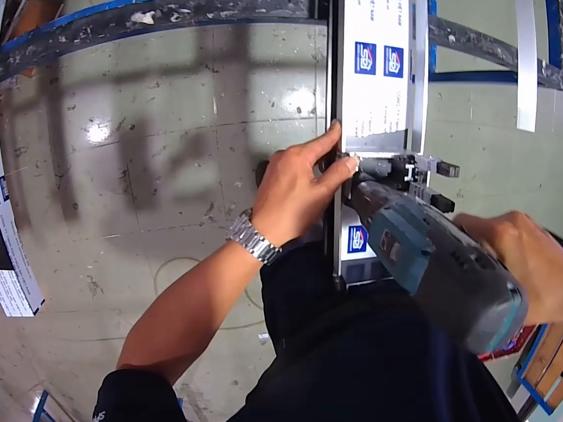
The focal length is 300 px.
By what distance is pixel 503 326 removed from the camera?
0.387 ft

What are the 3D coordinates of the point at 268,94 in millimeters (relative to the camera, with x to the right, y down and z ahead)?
(-61, -456, 1131)

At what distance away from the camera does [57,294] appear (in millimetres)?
1193

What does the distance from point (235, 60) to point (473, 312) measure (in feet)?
3.795

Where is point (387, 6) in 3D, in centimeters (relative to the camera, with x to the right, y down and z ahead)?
(12.6, -27.2, 31.2)

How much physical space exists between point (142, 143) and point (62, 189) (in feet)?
1.507

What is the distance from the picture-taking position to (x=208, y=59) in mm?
1035

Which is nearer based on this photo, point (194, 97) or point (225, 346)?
point (194, 97)

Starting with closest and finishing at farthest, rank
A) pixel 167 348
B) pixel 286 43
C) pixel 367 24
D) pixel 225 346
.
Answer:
pixel 167 348 → pixel 367 24 → pixel 286 43 → pixel 225 346

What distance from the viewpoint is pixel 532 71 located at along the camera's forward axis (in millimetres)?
379

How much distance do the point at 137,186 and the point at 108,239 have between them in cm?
30.6

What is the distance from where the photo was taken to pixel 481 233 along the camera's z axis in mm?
189

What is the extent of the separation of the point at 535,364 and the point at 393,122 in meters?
3.136

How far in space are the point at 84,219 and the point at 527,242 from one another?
4.849 feet

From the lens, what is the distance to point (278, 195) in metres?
0.291

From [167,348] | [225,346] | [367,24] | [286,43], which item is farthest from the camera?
[225,346]

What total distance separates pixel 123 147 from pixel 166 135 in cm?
19.3

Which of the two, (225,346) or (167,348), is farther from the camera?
(225,346)

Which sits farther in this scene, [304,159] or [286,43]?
[286,43]

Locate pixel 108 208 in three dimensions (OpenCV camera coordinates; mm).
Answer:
(-773, -22, 1189)

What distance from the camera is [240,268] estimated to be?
11.29 inches

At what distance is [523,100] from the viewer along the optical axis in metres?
0.408

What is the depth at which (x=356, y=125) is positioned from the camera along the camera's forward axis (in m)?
0.367
